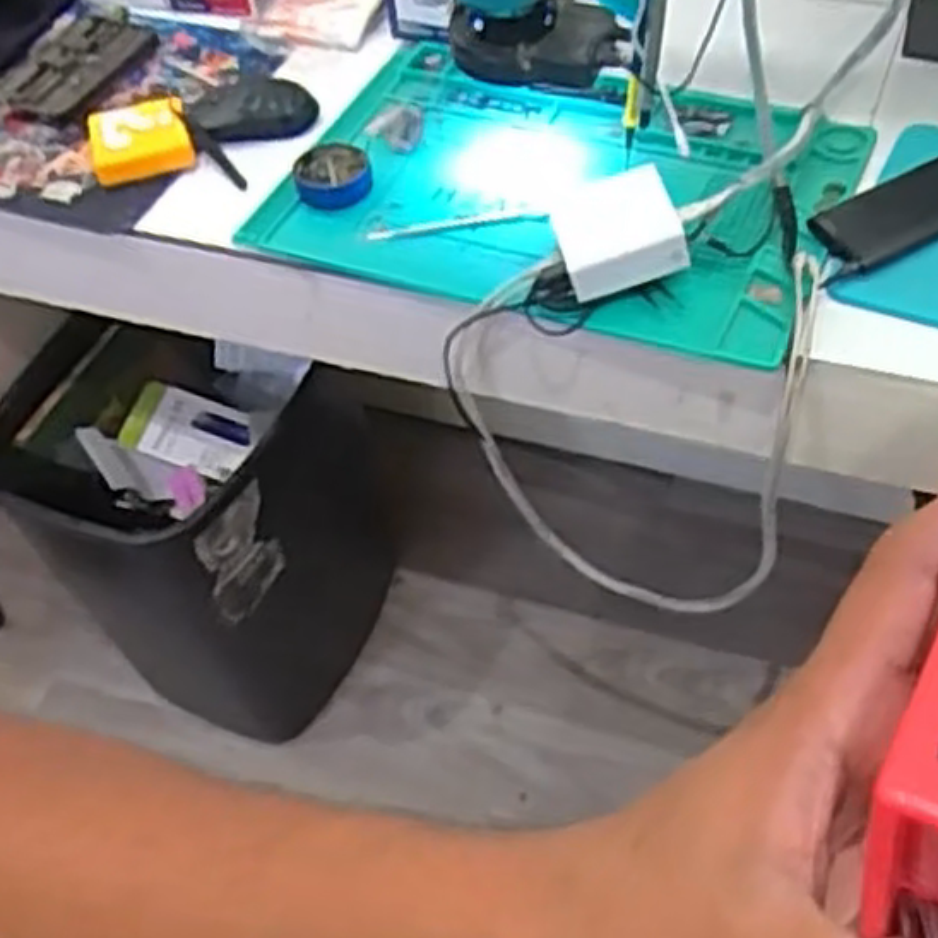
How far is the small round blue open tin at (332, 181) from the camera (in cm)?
94.9
